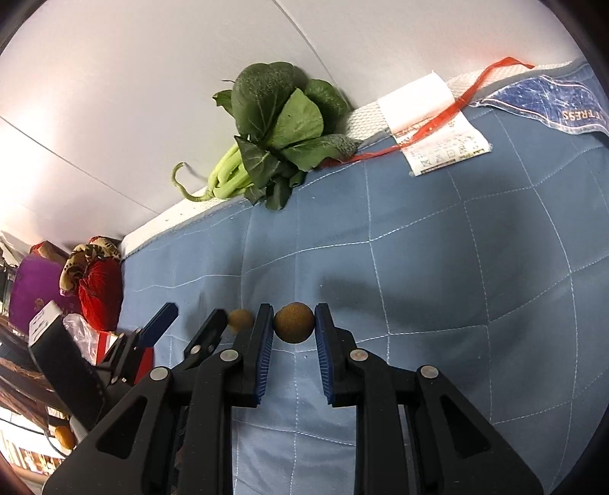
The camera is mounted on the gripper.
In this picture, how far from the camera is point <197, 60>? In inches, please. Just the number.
6.1

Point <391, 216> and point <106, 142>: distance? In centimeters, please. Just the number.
37.1

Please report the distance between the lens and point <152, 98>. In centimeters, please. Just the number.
18.6

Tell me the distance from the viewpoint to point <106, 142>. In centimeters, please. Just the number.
23.2

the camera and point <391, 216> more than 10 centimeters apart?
yep

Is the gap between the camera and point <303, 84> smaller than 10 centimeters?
nope

